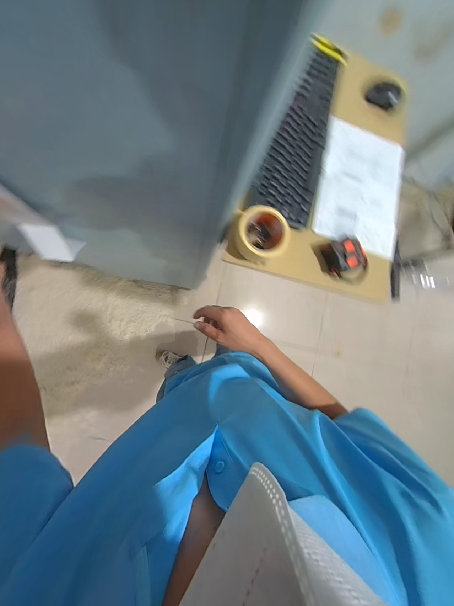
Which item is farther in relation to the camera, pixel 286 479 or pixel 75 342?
pixel 75 342

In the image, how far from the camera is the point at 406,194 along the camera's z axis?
1.70 m

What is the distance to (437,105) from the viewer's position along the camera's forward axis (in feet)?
3.93

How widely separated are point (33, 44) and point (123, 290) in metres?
1.12

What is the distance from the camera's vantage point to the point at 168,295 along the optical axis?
1444 mm

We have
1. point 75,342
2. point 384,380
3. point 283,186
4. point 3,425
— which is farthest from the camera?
point 384,380

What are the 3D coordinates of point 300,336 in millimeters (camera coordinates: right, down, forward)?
(546, 253, 1644)

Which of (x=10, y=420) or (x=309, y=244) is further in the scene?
(x=309, y=244)

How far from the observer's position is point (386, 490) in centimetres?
19.4

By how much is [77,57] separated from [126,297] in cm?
111.4

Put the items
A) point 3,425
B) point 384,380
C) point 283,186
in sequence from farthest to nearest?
point 384,380 > point 283,186 > point 3,425

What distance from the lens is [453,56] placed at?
3.373ft

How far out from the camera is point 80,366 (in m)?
1.31

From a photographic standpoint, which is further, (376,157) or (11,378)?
(376,157)

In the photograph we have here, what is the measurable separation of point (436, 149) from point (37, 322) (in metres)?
2.65

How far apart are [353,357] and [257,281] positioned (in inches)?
35.06

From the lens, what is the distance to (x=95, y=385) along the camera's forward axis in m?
1.33

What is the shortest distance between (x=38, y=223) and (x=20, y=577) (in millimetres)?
612

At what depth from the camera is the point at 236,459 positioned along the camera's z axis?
237mm

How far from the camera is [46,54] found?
38.6 cm

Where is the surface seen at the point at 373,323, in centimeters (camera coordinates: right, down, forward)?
(111.3, 15.5, 167.2)

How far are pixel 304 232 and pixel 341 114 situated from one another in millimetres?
393

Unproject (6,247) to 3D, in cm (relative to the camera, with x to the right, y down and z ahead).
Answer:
(-121.4, -30.5, 121.7)
